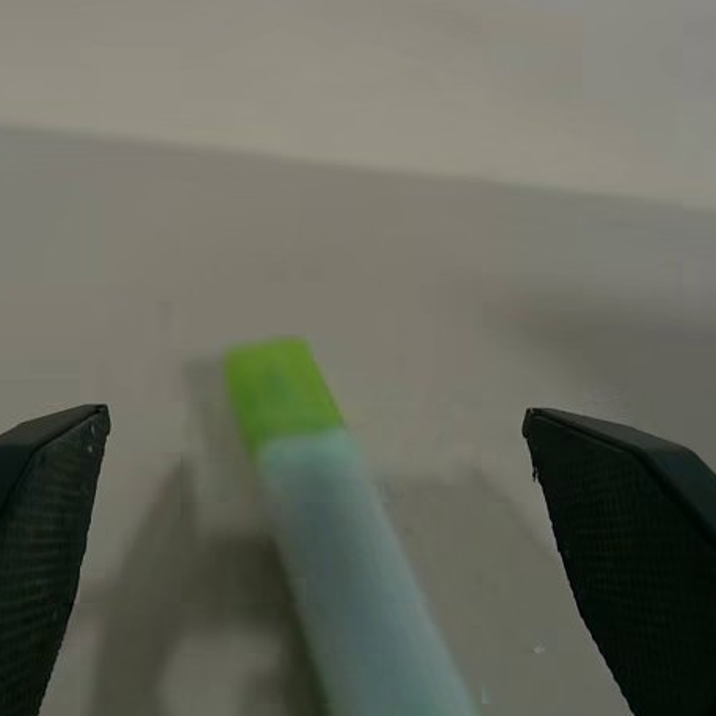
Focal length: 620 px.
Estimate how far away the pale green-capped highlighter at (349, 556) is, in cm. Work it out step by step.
True span ~ 2.2 cm
Opposite edges: (290, 579), (396, 538)
Span in the image = sqrt((396 - 290)**2 + (579 - 538)**2) = 114 px
Depth = focal length * true span / span in the image = 620 * 2.2 / 114 = 12.0 cm
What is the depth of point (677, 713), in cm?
6.6
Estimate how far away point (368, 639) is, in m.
0.108
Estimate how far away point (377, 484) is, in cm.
13.6
